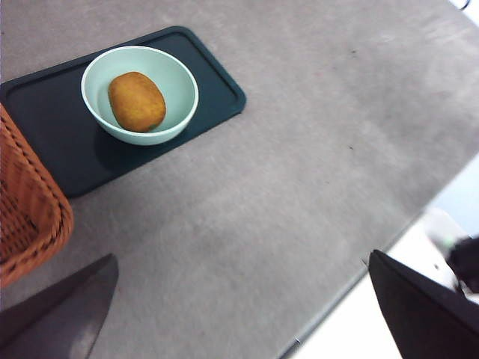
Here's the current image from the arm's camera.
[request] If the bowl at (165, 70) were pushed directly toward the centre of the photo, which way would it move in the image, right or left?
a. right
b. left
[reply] a.
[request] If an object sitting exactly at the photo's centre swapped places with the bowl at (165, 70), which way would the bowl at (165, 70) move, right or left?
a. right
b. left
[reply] a.
